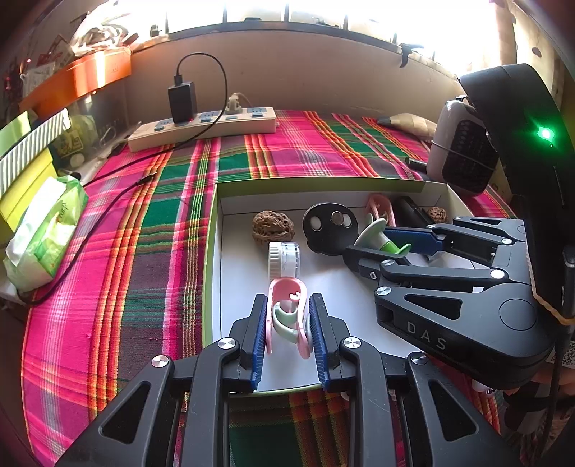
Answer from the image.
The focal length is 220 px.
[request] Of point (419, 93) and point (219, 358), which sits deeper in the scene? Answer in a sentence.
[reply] Point (419, 93) is the more distant one.
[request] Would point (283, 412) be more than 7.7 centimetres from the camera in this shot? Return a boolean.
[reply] True
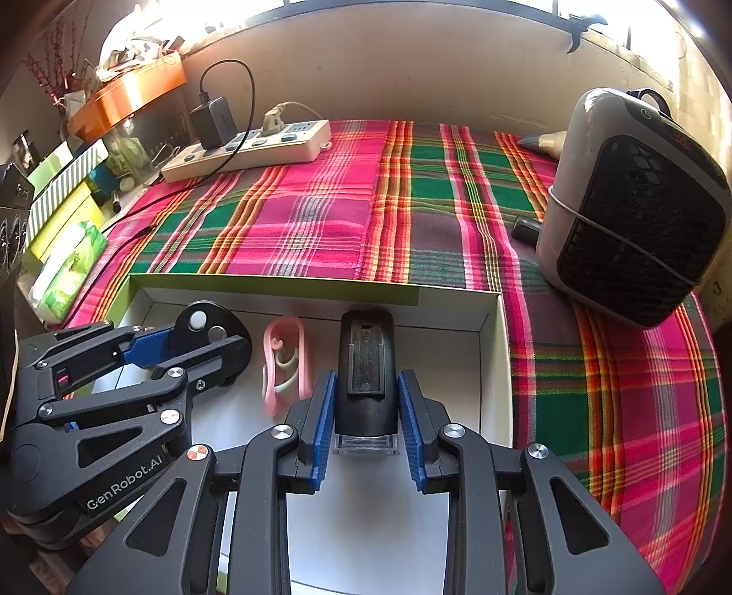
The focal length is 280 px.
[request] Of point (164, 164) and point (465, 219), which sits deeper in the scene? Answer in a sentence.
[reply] Point (164, 164) is the more distant one.
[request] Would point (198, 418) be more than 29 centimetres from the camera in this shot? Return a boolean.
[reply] False
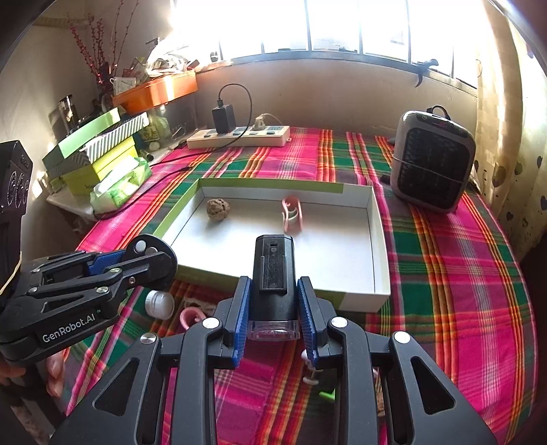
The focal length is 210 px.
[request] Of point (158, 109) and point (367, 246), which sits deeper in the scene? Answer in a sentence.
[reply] Point (158, 109) is the more distant one.
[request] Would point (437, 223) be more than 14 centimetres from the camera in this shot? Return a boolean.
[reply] True
